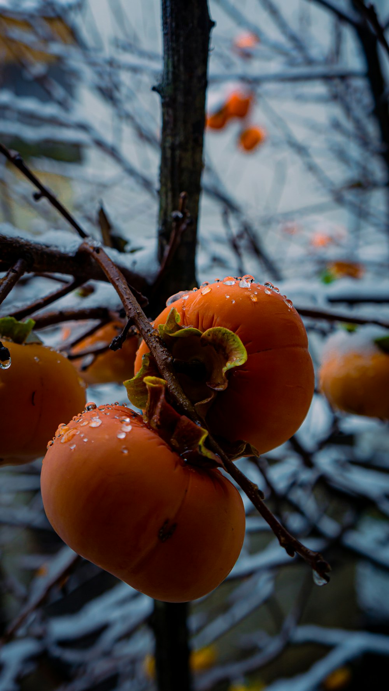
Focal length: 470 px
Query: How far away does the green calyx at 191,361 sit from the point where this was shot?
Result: 7.2 in
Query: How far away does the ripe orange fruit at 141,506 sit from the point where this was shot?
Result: 5.9 in
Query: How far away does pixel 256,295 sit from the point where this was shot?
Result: 7.2 in
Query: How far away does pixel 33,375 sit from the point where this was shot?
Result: 8.4 in
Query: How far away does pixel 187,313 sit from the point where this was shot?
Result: 7.3 in
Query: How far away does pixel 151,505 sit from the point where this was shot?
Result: 5.9 in
